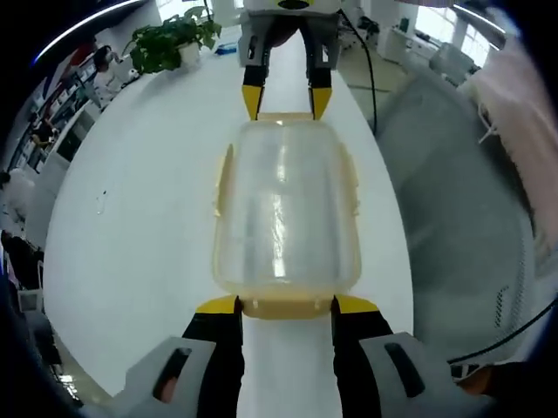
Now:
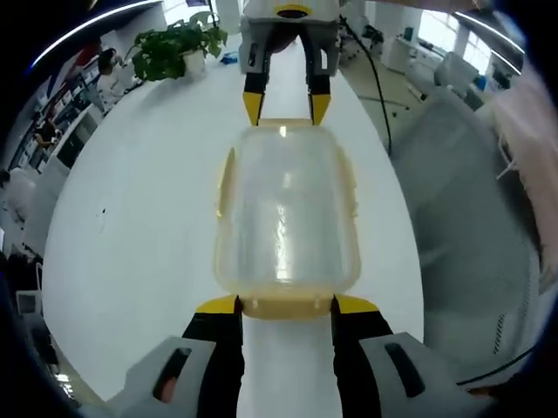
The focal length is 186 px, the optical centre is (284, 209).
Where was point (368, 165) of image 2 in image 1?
[349, 139]
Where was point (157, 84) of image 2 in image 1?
[154, 77]
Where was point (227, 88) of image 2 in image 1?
[220, 77]
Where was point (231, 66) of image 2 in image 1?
[225, 57]
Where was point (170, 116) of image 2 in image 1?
[167, 104]
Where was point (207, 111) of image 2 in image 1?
[201, 98]
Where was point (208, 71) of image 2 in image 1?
[203, 62]
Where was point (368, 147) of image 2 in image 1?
[350, 124]
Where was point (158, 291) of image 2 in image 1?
[154, 257]
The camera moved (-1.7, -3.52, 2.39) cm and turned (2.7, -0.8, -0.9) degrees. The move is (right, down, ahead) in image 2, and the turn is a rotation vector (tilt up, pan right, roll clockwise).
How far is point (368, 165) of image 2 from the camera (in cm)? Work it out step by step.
In image 1: (349, 139)
Lens distortion: too large to triangulate
Estimated depth ≈ 27.7 cm
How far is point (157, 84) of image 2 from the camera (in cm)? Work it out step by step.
In image 1: (154, 77)
Lens distortion: too large to triangulate
Estimated depth ≈ 57.9 cm
